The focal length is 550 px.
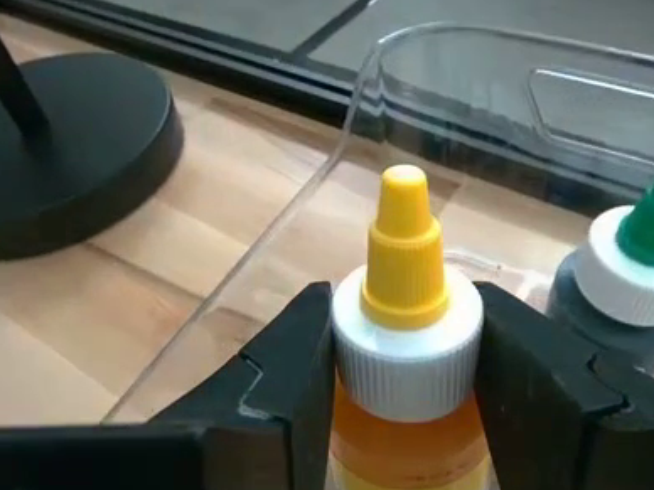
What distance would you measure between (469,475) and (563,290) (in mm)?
66

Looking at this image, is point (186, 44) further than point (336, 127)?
Yes

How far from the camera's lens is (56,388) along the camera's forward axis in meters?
0.231

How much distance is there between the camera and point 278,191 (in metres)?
0.293

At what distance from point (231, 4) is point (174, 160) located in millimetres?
2231

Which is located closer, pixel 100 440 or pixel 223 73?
pixel 100 440

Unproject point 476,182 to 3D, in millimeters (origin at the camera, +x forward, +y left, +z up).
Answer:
(283, -79, 33)

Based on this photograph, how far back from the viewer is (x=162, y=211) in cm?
29.2

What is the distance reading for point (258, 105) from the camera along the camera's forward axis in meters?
0.346

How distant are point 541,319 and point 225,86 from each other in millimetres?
315

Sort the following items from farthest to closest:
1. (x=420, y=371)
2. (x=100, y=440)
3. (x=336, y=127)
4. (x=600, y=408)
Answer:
(x=336, y=127) > (x=420, y=371) > (x=600, y=408) > (x=100, y=440)

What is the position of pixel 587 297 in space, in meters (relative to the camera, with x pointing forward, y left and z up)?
(0.133, -0.065, -0.013)

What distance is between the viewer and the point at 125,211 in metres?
0.290

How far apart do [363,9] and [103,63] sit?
6.626 feet

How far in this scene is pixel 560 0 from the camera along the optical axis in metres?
2.070

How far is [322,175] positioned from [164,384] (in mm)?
133

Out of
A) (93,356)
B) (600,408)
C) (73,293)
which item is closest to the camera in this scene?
(600,408)

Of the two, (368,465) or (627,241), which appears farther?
(627,241)

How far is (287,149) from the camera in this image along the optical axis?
316 millimetres

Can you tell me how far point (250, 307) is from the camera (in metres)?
0.247

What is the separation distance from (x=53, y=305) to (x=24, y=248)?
0.037 metres

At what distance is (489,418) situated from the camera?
0.089 meters

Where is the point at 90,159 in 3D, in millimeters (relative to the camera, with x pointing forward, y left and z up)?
(285, 121, 44)
